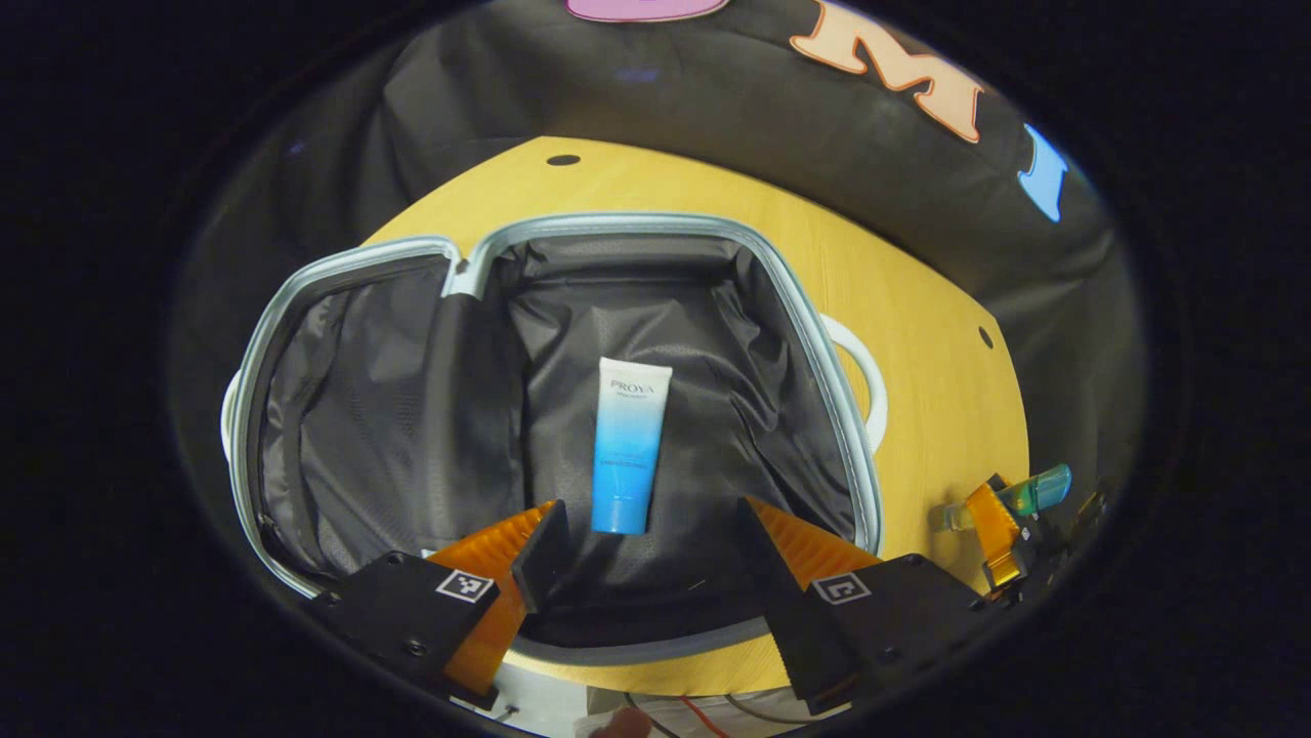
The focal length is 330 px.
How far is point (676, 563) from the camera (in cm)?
16.9
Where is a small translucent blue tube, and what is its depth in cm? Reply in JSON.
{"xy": [635, 382], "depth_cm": 21.5}
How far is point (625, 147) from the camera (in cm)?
44.7
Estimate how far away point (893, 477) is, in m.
0.229
